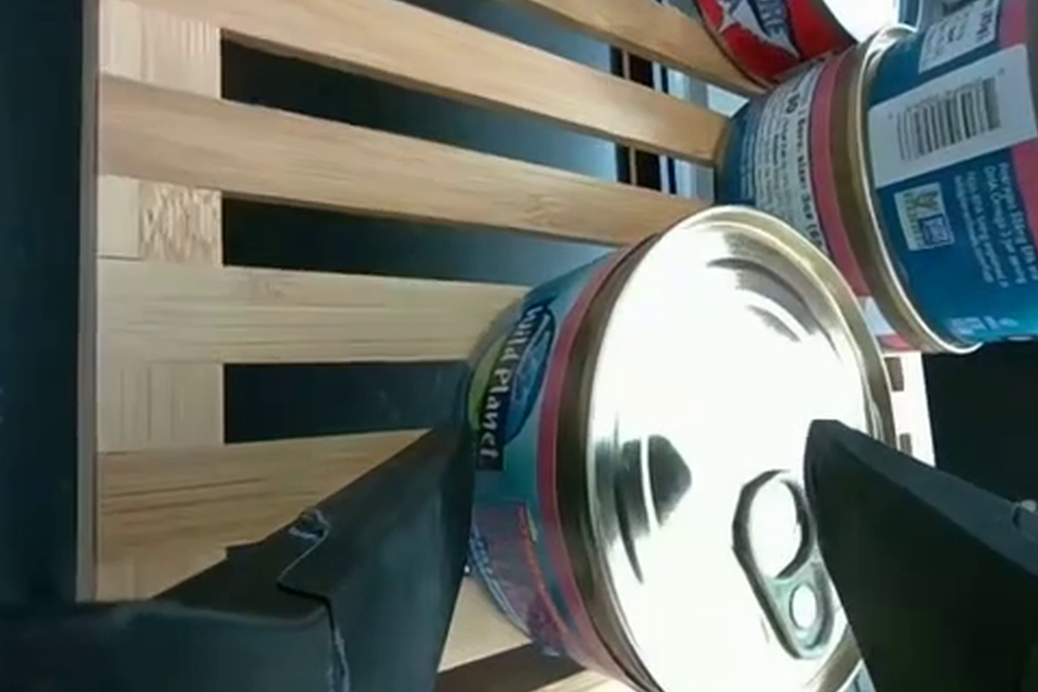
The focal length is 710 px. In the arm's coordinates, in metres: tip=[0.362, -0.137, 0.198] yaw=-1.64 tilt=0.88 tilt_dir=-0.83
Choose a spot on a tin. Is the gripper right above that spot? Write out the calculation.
Tin: at (656, 461)
Where the gripper would land: (658, 456)
Error right in the image ≈ -0.001 m
Error up in the image ≈ -0.001 m
Image right, in the arm's axes = (cos(yaw), sin(yaw)) = (cos(-1.64), sin(-1.64)) = (-0.069, -0.998)
Image up, in the arm's axes = (-sin(yaw), cos(yaw)) = (0.998, -0.069)
Move = error right * image right + error up * image up = -0.001 * (-0.069, -0.998) + (-0.001) * (0.998, -0.069) = (-0.001, 0.001) m
Target = tip + move = (0.362, -0.137) + (-0.001, 0.001) = (0.361, -0.136) m
Distance to move = sqrt((-0.001)^2 + 0.001^2) = 0.001 m
Lined up (within 0.02 m)? 0.001 < 0.02, so yes
